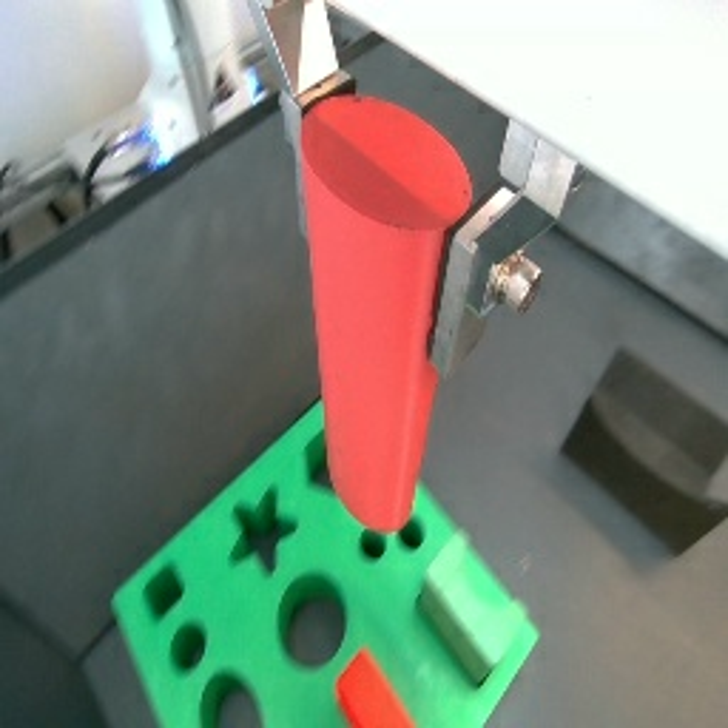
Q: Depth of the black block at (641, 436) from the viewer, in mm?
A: It's 446 mm away.
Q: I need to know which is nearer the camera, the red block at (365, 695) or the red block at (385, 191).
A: Going with the red block at (385, 191).
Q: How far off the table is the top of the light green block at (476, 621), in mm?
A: It reaches 100 mm.
